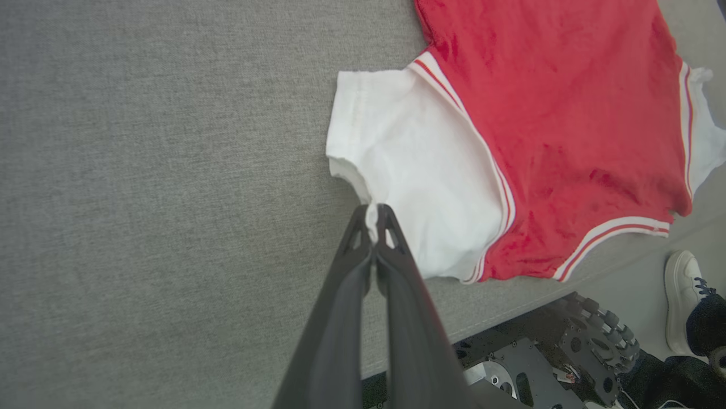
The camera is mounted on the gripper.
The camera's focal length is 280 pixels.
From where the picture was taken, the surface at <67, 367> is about 12.1 centimetres away.
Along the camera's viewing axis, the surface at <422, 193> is 15.3 centimetres out.
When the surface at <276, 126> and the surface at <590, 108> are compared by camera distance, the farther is the surface at <590, 108>.
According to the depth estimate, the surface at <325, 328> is 6.0 centimetres from the camera.
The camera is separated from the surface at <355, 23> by 17.1 centimetres.
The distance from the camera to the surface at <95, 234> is 12.6 centimetres.
